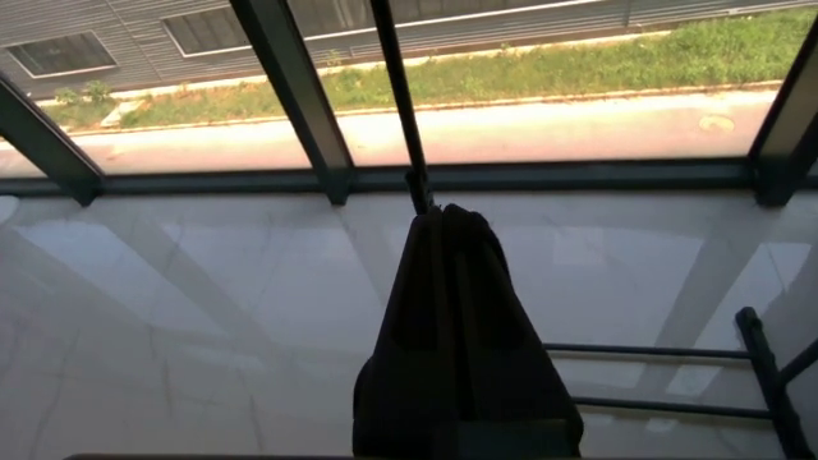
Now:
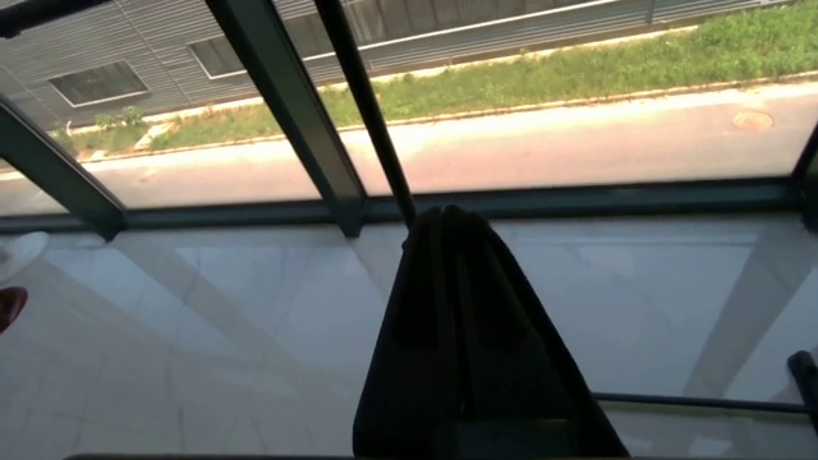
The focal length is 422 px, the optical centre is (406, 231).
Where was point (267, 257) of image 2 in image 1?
[249, 226]
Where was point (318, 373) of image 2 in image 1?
[302, 337]
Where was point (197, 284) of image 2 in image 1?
[177, 252]
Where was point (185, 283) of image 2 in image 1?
[165, 251]
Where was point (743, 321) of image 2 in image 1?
[700, 285]
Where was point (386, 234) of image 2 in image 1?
[372, 203]
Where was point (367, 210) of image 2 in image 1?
[353, 179]
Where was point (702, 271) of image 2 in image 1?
[666, 240]
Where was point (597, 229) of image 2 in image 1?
[572, 201]
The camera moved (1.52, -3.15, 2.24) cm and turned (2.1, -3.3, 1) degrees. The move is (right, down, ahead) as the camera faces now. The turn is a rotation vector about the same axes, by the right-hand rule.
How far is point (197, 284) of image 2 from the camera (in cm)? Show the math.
In image 1: (177, 252)
Lens distortion: small
Corrected for the turn = (177, 252) rotated by (-2.1, 3.3, -1) degrees = (208, 270)
Shift in y = 270 − 284 = -14 px
Pixels from centre = 270 − 231 = 39 px
Depth = (focal length × move down − pixels from centre × move ahead) / shift = (422 × (-3.15) − 39 × 2.24) / (-14) = (-1329.3 − 87.36) / (-14) = -1416.66 / (-14) = 101.2 cm
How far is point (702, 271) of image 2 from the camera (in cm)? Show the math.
In image 1: (666, 240)
Lens distortion: small
Corrected for the turn = (666, 240) rotated by (-2.1, 3.3, -1) degrees = (701, 251)
Shift in y = 251 − 271 = -20 px
Pixels from centre = 251 − 231 = 20 px
Depth = (focal length × move down − pixels from centre × move ahead) / shift = (422 × (-3.15) − 20 × 2.24) / (-20) = (-1329.3 − 44.8) / (-20) = -1374.1 / (-20) = 68.7 cm
